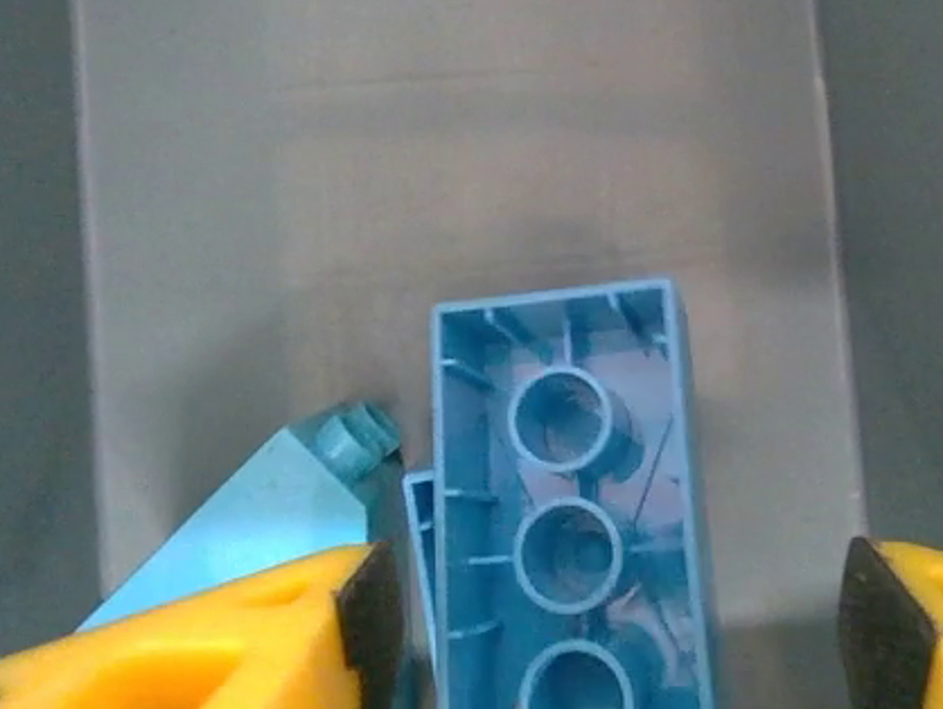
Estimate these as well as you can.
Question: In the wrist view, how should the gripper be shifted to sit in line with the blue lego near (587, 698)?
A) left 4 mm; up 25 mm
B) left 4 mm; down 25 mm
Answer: B)

